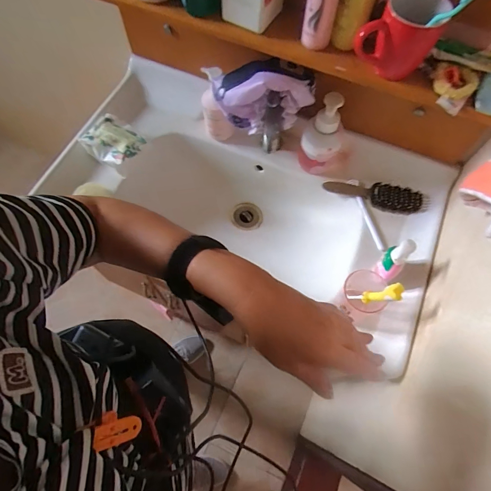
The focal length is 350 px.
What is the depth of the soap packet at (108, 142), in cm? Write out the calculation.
Edges: (92, 124), (133, 157)
Real size across the line of sight ~ 11.5 cm
Size in pixels = sqrt((133 - 92)**2 + (157 - 124)**2) = 53 px
Distance from the camera = focal length * real size / size in pixels = 350 * 11.5 / 53 = 75.9 cm
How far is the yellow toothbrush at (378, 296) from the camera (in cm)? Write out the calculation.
Edges: (348, 299), (403, 286)
Real size across the line of sight ~ 9.7 cm
Size in pixels = sqrt((403 - 348)**2 + (299 - 286)**2) = 57 px
Distance from the camera = focal length * real size / size in pixels = 350 * 9.7 / 57 = 59.6 cm
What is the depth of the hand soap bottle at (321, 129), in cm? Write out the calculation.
Edges: (327, 93), (330, 172)
Real size across the line of sight ~ 16.5 cm
Size in pixels = sqrt((330 - 327)**2 + (172 - 93)**2) = 79 px
Distance from the camera = focal length * real size / size in pixels = 350 * 16.5 / 79 = 73.1 cm
